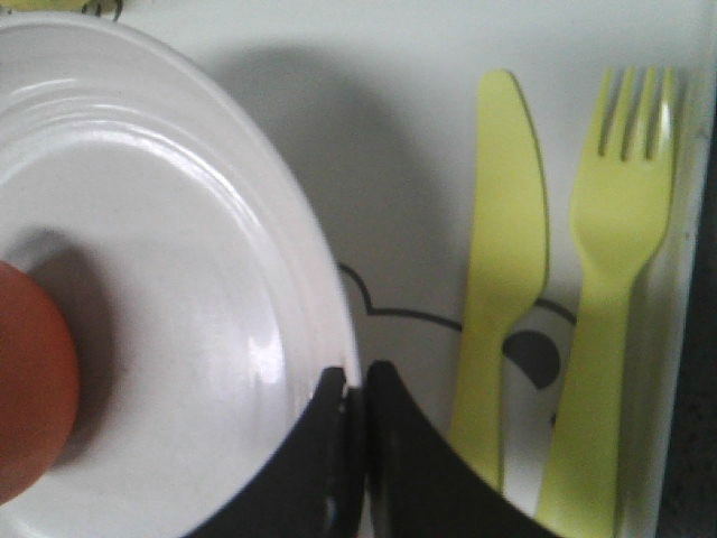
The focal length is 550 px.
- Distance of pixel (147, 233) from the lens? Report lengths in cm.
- 16.0 cm
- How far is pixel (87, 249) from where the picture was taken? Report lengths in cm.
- 16.6 cm
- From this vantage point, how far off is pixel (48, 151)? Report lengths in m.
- 0.167 m
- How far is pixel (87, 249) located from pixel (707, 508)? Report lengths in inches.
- 7.3 in
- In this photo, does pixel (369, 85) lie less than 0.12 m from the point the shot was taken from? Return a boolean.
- false
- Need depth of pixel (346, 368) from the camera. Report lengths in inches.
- 4.4 in
